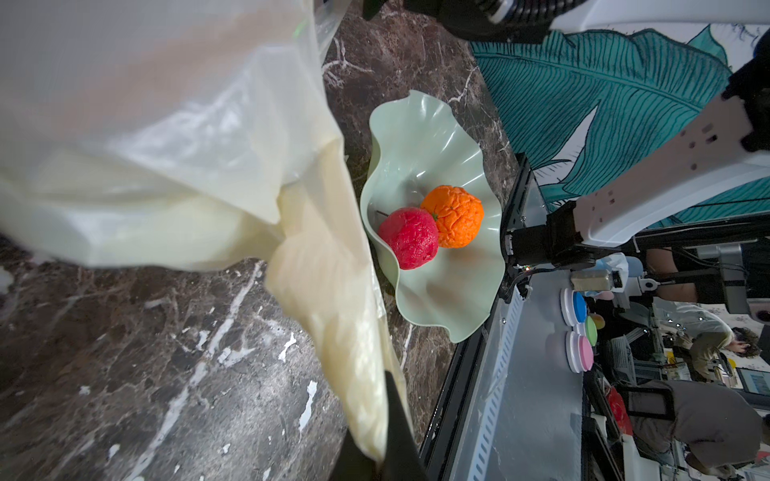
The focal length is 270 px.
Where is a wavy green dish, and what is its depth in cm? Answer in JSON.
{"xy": [426, 154], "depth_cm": 31.9}
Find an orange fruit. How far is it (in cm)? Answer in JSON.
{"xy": [455, 209], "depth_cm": 27.9}
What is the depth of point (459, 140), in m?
0.321
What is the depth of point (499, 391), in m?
0.390
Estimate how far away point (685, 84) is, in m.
0.483
